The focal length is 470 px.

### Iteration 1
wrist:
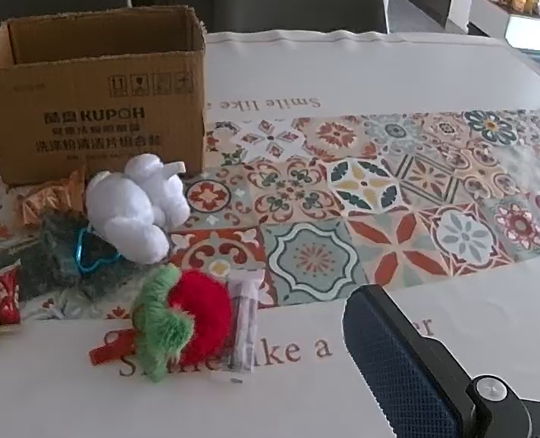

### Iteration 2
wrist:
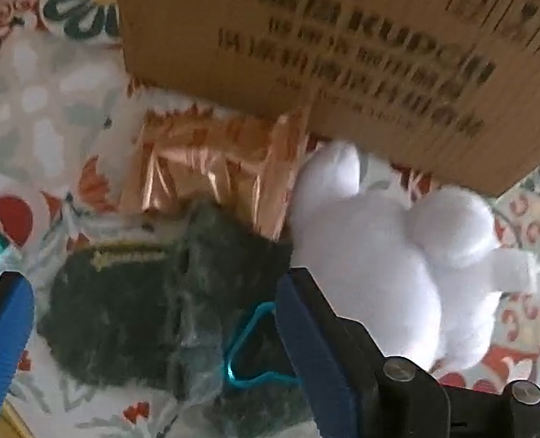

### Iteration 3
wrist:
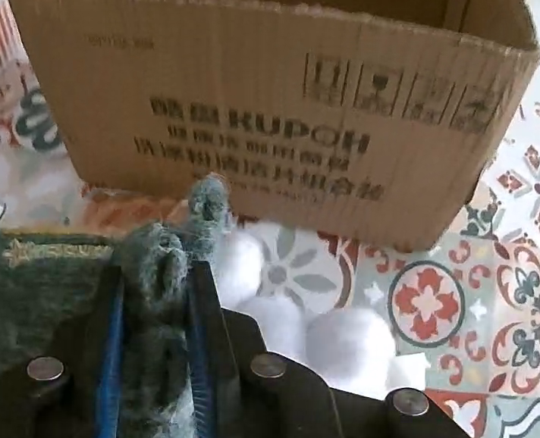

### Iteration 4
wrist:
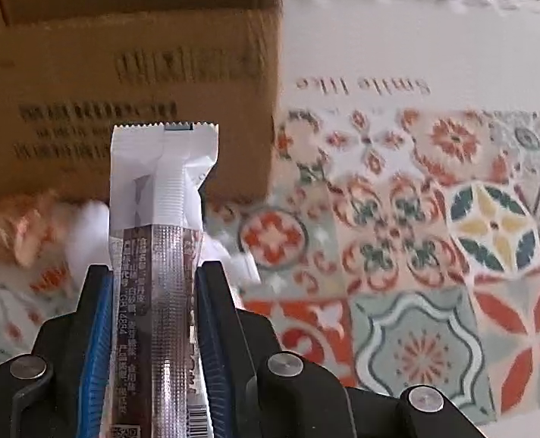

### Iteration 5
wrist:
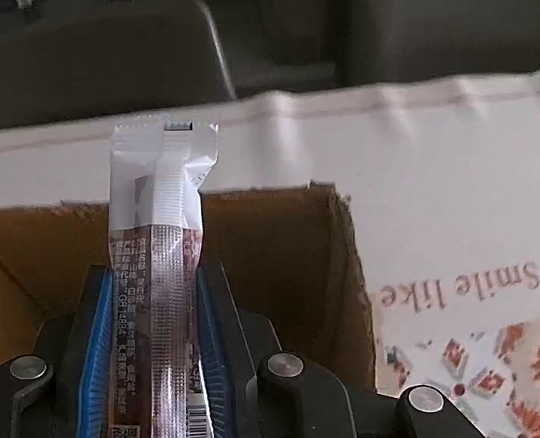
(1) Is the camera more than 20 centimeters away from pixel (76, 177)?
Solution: yep
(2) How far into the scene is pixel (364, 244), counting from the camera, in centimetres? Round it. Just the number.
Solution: 39
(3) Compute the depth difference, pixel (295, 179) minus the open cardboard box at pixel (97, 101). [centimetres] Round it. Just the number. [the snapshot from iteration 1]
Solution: 11
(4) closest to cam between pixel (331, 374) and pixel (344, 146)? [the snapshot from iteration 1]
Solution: pixel (331, 374)
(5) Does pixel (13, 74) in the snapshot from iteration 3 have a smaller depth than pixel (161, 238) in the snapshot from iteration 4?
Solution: nope
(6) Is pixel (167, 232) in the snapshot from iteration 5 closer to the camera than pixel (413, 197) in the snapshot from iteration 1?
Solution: yep
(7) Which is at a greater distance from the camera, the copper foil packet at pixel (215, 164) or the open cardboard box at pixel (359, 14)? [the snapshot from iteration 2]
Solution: copper foil packet
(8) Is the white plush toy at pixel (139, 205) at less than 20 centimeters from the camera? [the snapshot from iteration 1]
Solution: nope
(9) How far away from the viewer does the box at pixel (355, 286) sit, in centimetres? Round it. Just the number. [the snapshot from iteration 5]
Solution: 21
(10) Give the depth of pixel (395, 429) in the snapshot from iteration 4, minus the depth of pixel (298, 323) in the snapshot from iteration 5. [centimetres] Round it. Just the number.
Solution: -27
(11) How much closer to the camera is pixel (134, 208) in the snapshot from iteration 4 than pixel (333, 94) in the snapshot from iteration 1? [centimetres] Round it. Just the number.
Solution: 56
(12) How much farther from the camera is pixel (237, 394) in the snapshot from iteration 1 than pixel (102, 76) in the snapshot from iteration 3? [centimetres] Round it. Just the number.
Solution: 15
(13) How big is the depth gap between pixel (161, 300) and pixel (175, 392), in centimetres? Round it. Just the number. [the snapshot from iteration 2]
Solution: 3
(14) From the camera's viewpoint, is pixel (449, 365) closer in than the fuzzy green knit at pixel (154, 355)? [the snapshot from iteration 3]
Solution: nope
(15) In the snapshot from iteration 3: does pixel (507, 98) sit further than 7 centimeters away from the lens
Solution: yep
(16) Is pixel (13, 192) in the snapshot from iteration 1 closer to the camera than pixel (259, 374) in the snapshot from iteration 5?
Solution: nope
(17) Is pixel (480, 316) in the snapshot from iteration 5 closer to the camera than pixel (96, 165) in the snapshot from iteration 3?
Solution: nope
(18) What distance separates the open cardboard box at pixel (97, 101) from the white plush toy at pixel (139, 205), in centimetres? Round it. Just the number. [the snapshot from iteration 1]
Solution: 12
